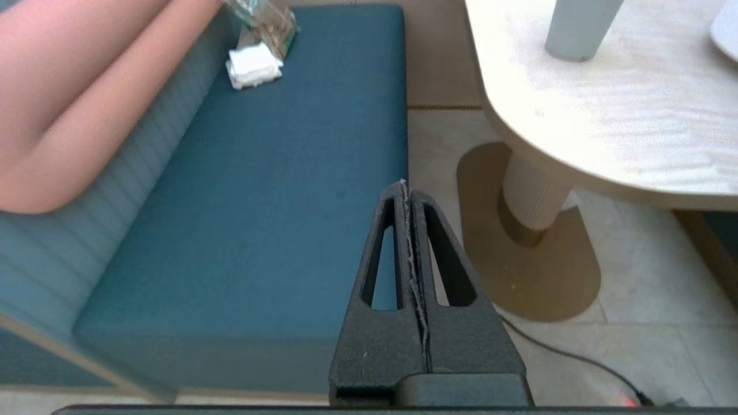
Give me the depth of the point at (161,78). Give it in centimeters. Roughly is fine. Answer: 68 centimeters.
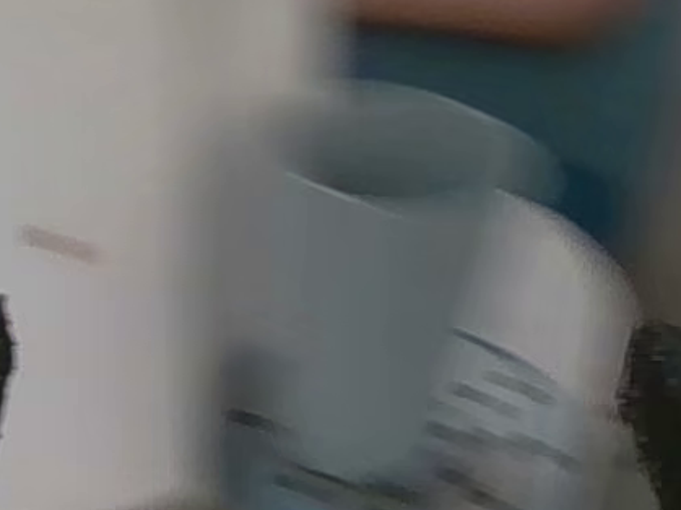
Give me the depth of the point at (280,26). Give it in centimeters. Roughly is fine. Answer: 34 centimeters.
